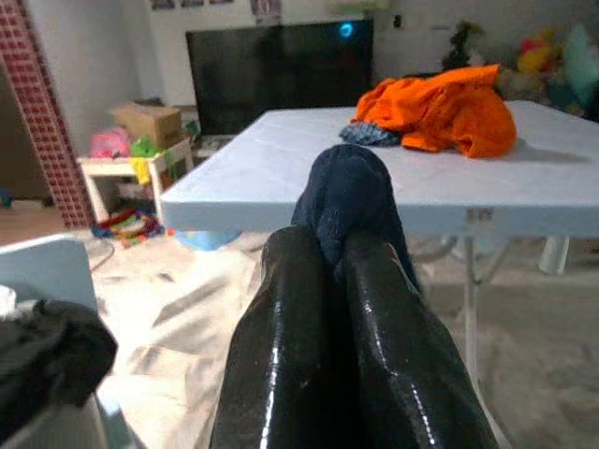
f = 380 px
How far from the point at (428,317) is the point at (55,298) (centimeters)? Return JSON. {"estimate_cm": 71.2}
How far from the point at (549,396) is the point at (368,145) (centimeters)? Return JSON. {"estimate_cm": 89.1}
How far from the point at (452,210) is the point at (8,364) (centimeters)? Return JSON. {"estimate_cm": 48.2}
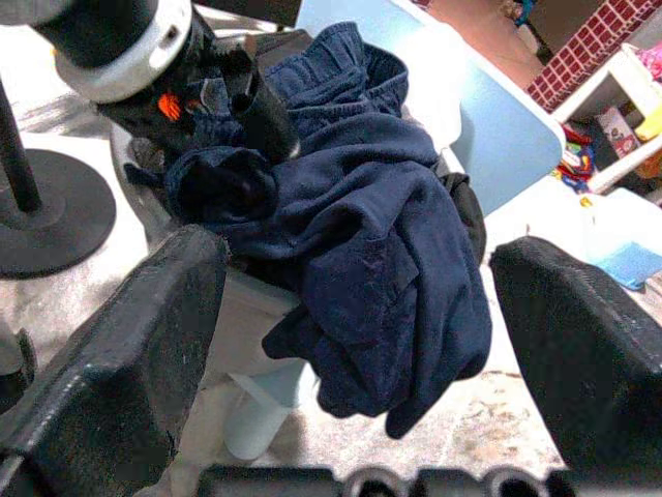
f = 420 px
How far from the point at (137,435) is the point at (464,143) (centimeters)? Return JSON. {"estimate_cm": 49.0}
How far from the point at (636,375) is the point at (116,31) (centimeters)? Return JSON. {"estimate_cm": 20.5}
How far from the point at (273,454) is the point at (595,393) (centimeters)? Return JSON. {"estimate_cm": 78.2}
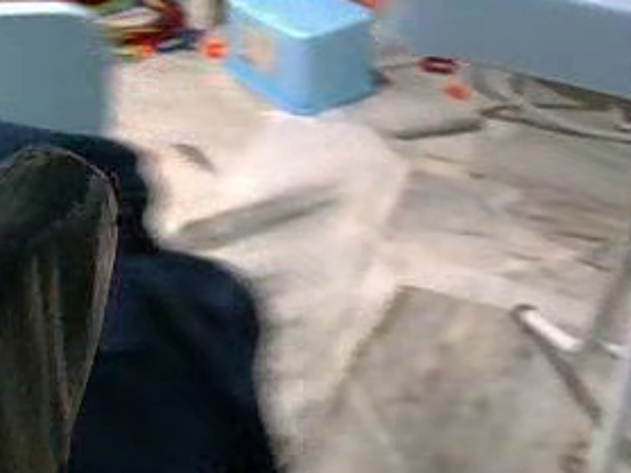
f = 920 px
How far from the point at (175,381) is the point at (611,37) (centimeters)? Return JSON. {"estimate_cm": 22.2}
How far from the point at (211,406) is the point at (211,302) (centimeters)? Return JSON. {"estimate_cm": 4.0}
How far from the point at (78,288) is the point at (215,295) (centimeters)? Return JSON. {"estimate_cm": 28.0}
